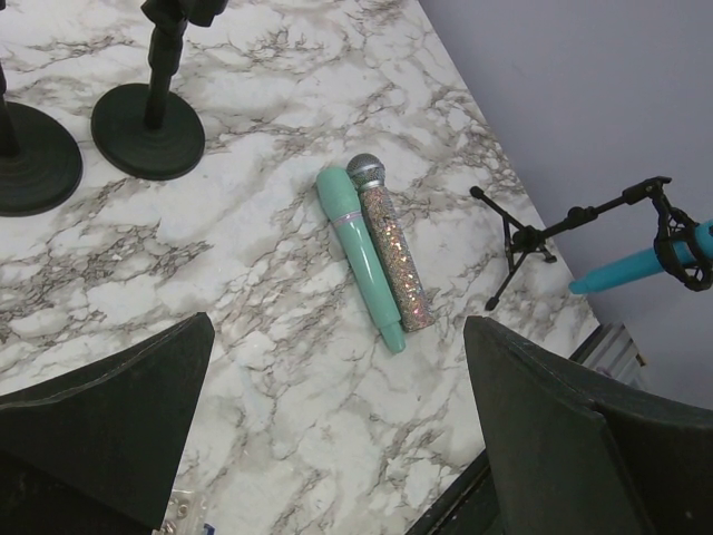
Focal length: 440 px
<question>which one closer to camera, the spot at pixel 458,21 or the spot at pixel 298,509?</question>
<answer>spot at pixel 298,509</answer>
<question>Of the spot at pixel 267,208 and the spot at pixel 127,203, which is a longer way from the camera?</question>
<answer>spot at pixel 267,208</answer>
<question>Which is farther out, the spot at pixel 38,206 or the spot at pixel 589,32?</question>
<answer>spot at pixel 589,32</answer>
